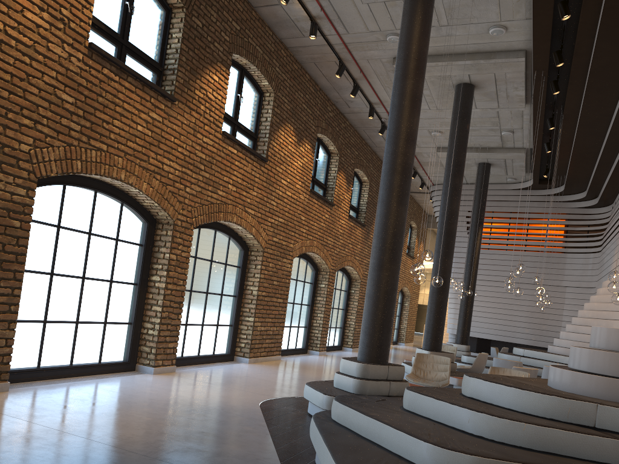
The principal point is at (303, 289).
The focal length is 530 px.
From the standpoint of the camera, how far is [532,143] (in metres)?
13.7

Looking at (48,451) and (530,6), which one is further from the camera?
(530,6)

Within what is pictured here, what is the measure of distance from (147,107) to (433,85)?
20.6ft

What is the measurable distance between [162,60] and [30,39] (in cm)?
239

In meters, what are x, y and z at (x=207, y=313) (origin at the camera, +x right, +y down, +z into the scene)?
(-1.71, 0.42, 9.45)

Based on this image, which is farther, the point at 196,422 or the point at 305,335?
the point at 305,335

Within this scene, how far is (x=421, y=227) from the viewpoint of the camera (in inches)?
941

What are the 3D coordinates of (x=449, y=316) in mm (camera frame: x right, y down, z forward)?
(5225, 953, 19055)

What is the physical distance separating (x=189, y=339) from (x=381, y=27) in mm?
6238

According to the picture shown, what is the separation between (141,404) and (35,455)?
6.46 feet

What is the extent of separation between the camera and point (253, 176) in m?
9.69

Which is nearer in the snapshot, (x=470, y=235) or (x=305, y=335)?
(x=305, y=335)

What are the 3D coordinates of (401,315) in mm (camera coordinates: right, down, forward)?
(4337, 1156, 23640)

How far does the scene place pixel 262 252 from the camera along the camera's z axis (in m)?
10.3

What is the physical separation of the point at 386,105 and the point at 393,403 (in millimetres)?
9573

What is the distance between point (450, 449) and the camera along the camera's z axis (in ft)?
10.7

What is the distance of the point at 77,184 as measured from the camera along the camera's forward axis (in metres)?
6.44

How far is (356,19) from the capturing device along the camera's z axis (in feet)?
29.4

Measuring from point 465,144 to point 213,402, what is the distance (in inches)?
286

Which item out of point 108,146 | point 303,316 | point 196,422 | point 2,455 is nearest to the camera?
point 2,455

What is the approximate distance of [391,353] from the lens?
59.1 ft

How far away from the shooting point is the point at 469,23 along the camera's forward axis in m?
7.90

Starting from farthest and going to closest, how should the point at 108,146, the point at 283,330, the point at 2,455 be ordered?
1. the point at 283,330
2. the point at 108,146
3. the point at 2,455
